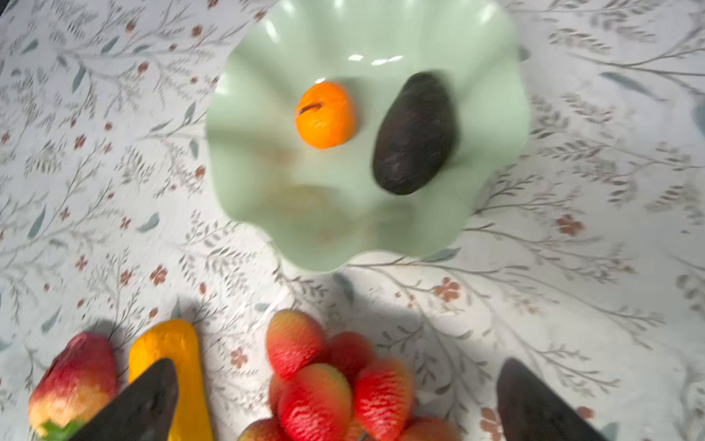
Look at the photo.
[request] Which is closer to the camera if you compare the spot at pixel (526,62) and the spot at pixel (208,9)? Format: JSON
[reply] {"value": "spot at pixel (526,62)"}
[request] Range to the spot at pixel (317,117) in centimetres? Format: JSON
[reply] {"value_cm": 25.9}
[request] As seen in the photo, which lies farther from the camera: the spot at pixel (225,49) or the spot at pixel (331,433)? Format: JSON
[reply] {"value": "spot at pixel (225,49)"}
